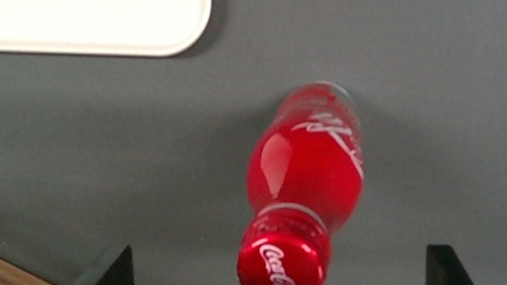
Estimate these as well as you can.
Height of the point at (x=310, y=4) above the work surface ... 0.0 in.
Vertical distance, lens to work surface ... 12.6 in.
